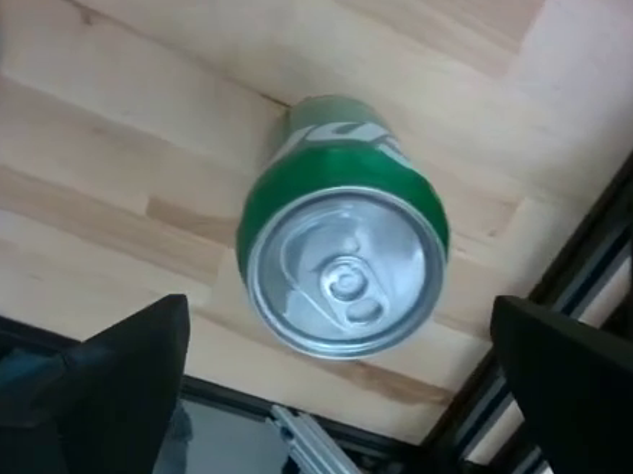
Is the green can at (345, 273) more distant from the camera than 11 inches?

No

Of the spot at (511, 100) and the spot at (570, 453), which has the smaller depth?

The spot at (570, 453) is nearer.

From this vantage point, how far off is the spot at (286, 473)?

I'd say 13 inches.

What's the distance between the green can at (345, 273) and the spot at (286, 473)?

My estimate is 10 inches.

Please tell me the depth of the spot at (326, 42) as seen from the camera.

8 inches, roughly.

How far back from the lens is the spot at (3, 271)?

The camera is 10 inches from the spot at (3, 271).

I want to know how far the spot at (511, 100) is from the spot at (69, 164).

They're about 9 inches apart.

